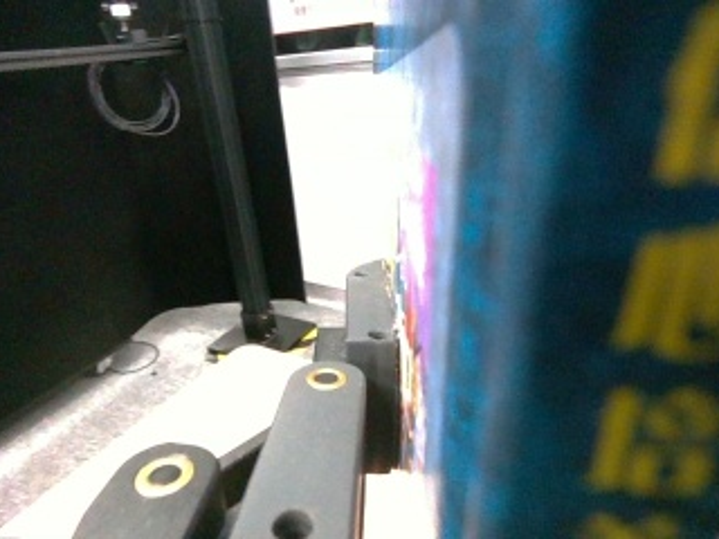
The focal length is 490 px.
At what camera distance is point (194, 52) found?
4.617 feet

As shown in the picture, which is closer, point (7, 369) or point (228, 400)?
point (228, 400)

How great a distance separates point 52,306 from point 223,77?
2.796 ft

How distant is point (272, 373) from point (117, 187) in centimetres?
116.3

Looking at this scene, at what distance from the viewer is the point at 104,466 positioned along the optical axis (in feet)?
1.778

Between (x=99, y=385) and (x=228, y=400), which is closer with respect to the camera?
(x=228, y=400)

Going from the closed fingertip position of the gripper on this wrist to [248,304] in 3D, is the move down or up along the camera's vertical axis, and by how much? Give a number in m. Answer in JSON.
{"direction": "down", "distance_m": 0.120}

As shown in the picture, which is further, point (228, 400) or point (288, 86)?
point (288, 86)

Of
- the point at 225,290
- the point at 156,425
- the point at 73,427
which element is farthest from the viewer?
the point at 225,290

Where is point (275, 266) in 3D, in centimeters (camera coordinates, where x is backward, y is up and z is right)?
(-173.6, 1.2, -29.8)

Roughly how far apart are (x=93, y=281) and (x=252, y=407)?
46.86 inches

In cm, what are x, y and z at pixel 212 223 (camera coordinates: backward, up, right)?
(-169.6, 16.0, -51.0)

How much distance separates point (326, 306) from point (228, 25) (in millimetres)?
1099

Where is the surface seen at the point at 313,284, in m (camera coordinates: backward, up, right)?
(-2.066, -0.062, -0.193)

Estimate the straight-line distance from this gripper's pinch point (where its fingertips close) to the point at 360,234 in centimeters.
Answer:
172.4

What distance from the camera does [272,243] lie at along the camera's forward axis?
1697 mm

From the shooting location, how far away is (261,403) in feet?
2.022

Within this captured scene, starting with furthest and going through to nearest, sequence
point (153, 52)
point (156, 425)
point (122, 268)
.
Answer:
point (122, 268), point (153, 52), point (156, 425)

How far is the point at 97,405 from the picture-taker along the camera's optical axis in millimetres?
1592

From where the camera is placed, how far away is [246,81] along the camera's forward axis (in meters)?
1.466

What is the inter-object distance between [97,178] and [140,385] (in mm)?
702

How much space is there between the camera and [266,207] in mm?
1639

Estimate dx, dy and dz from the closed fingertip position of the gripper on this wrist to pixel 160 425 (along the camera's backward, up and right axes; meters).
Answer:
(-0.482, -0.184, -0.252)

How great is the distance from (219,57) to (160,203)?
54.0 centimetres

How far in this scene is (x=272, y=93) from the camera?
4.764 feet

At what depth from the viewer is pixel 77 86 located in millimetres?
1358
